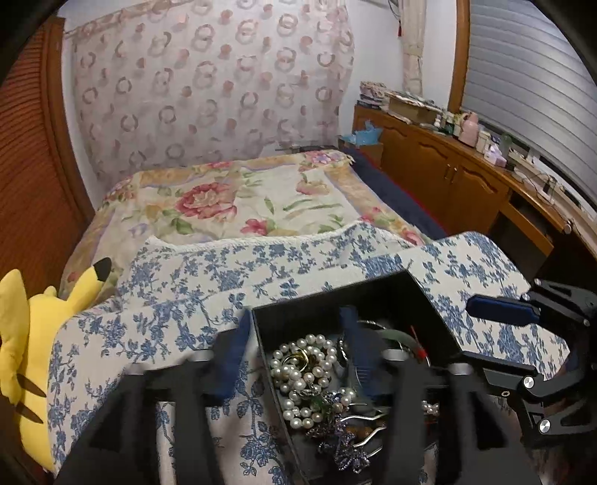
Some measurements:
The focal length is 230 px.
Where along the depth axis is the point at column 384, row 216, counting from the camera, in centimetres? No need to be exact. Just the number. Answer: 81
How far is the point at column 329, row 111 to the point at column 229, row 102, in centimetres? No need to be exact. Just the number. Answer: 85
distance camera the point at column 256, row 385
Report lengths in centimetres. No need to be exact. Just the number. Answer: 16
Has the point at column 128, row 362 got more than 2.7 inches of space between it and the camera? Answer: Yes.
